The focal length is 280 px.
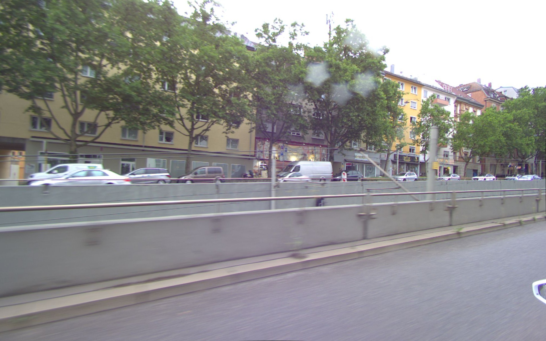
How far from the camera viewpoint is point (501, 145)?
174 feet

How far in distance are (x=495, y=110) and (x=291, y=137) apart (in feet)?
164

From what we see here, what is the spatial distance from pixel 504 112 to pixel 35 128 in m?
72.9

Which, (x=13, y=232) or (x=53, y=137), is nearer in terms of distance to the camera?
(x=13, y=232)

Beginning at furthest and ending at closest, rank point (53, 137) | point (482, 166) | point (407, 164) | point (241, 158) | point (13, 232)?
1. point (482, 166)
2. point (407, 164)
3. point (241, 158)
4. point (53, 137)
5. point (13, 232)

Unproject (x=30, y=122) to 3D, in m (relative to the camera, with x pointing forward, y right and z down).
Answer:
(26.55, -23.22, -4.55)

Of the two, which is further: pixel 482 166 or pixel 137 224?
pixel 482 166

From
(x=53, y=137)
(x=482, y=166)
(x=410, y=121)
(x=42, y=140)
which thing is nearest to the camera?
(x=42, y=140)

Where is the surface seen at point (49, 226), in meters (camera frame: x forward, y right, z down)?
(10.32, -8.30, 1.92)

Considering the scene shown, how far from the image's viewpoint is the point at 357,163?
48.0m

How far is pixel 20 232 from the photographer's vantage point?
9870 millimetres

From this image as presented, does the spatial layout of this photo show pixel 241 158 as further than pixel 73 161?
Yes

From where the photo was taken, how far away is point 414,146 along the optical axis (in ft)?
177

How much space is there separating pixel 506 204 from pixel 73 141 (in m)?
28.8

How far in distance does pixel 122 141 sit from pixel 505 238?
3226cm

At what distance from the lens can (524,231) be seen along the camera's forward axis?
739 centimetres

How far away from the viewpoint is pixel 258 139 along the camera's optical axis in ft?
124

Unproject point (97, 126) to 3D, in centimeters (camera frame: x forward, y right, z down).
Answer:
(2886, -1830, -460)

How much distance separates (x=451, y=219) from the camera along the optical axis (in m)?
7.79

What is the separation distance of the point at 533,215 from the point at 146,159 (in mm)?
31848

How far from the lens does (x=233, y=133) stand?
36.0 metres

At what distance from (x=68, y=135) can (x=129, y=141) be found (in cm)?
670

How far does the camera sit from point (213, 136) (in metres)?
34.7
